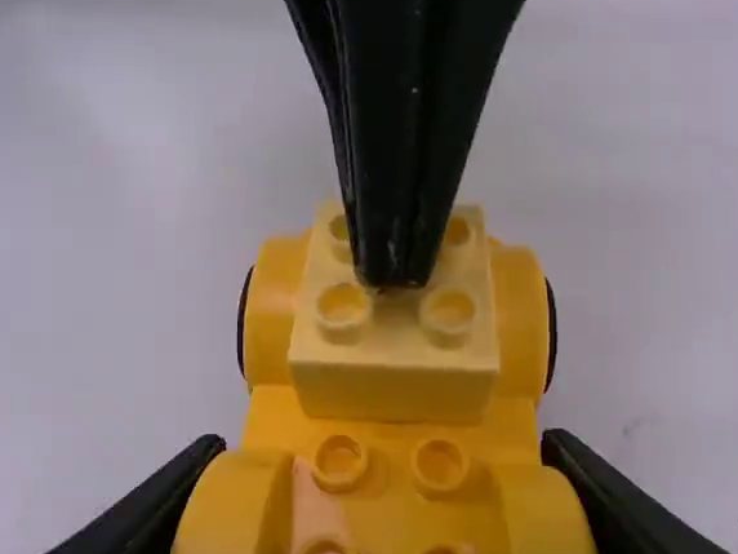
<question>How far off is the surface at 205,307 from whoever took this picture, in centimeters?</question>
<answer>13.1 cm</answer>
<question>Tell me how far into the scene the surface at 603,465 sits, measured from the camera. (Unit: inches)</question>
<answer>3.0 in</answer>
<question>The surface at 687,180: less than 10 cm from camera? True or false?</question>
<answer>False</answer>
